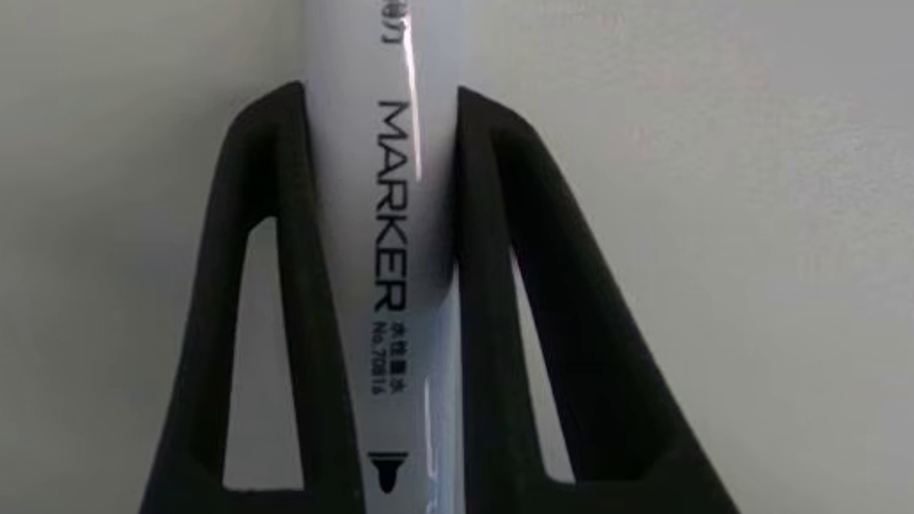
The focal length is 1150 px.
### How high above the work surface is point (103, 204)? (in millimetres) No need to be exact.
0mm

